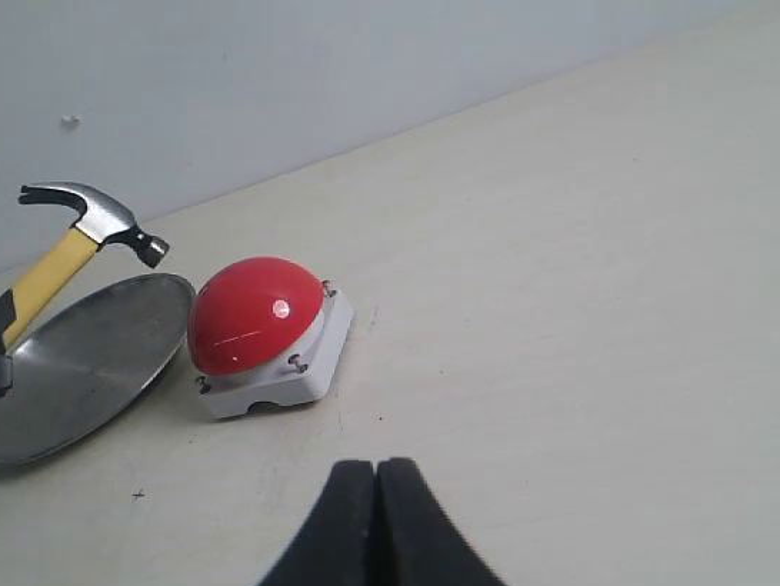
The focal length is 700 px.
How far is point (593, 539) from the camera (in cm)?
28.3
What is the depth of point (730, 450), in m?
0.287
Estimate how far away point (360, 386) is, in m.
0.417
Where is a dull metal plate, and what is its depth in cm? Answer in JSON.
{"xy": [82, 368], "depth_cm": 59.3}
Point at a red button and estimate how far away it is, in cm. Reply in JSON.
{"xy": [257, 306], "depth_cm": 41.0}
